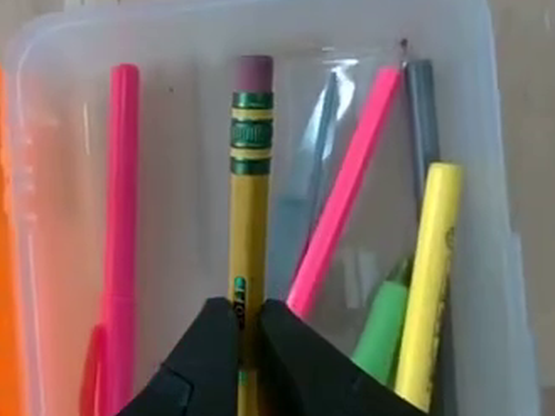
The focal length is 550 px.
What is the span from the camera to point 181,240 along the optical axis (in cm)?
17.8

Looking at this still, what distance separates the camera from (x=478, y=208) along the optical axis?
0.179 meters

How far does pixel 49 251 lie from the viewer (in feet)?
0.541

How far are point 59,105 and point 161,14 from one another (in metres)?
0.048

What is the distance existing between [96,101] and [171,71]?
0.027 meters

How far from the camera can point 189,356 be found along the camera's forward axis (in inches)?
3.04

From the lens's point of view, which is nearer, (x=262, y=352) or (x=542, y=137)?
(x=262, y=352)

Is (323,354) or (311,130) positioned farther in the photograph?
(311,130)

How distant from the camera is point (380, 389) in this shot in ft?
0.230

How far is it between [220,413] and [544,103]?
158 mm

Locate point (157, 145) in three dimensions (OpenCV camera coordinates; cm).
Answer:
(-4.0, -2.1, 17.9)

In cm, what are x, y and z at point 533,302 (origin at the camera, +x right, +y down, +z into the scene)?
(7.8, 2.9, 17.8)

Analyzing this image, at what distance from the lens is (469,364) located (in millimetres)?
177

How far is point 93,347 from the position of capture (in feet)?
0.544

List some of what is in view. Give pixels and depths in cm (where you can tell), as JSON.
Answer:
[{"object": "pink eraser", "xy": [253, 74], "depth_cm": 9.4}, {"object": "small clear rectangular plastic tub", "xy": [471, 29]}]

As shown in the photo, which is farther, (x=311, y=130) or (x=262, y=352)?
(x=311, y=130)

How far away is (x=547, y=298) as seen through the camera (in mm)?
177

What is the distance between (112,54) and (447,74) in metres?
0.106
